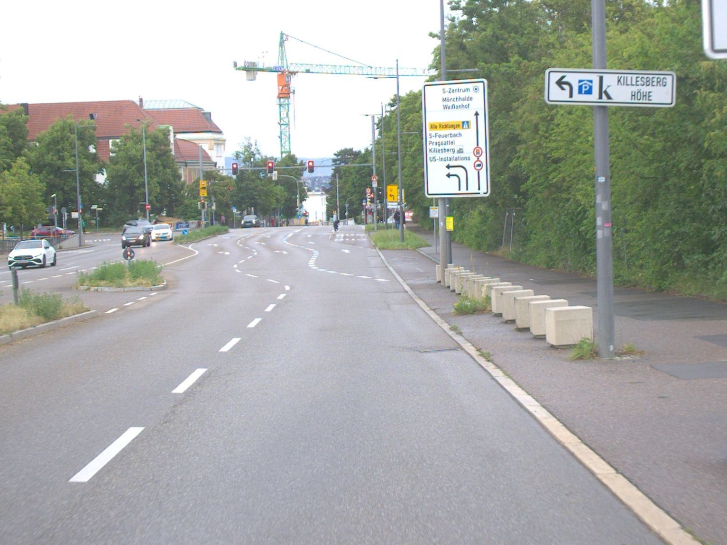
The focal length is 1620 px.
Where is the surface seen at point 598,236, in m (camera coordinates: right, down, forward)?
(6.43, -0.99, 44.44)

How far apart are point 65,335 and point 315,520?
55.9ft

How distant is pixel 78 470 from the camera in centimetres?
1098

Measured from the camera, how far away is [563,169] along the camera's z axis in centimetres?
4554

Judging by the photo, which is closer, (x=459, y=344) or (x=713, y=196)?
(x=459, y=344)

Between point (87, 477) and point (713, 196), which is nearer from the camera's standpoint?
point (87, 477)

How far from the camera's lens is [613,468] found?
10699 mm

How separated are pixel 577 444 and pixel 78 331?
630 inches

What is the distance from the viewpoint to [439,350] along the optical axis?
22552mm

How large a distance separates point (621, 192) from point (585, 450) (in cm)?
2403

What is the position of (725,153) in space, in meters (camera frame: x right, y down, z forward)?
(6.98, -2.28, 31.37)

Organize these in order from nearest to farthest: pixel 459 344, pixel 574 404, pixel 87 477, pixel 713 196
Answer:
pixel 87 477 → pixel 574 404 → pixel 459 344 → pixel 713 196

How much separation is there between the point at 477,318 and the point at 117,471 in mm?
17921

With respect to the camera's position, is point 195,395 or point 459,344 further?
point 459,344

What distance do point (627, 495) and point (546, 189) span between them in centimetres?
4013

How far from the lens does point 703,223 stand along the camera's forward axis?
3068 cm

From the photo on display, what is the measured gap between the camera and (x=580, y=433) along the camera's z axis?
495 inches

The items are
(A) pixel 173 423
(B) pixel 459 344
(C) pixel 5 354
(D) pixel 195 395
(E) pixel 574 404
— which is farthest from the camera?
(B) pixel 459 344

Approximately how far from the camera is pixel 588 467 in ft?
36.4

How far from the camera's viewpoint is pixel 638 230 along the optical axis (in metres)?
38.1

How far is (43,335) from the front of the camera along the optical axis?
82.4ft

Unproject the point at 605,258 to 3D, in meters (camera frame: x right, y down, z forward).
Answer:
(6.54, -0.39, 43.80)

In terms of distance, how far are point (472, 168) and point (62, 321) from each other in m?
18.9
